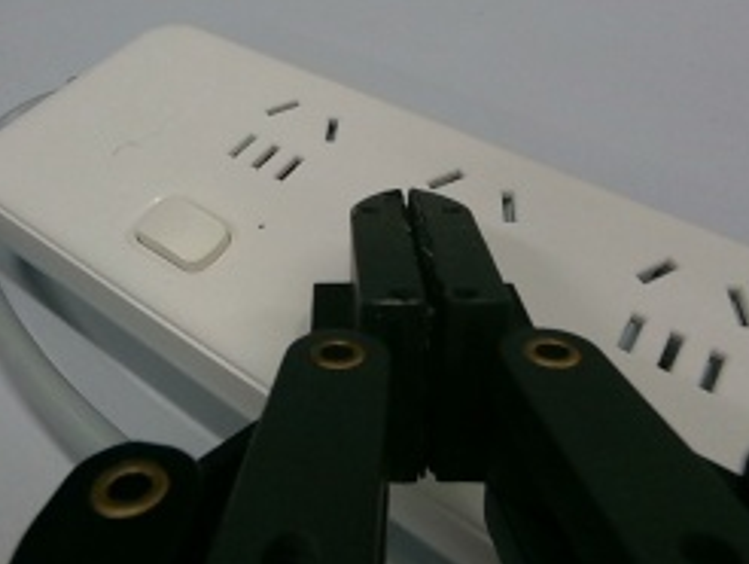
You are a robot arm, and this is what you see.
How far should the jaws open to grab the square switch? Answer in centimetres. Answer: approx. 1.1 cm
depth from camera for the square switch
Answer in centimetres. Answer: approx. 12.3 cm
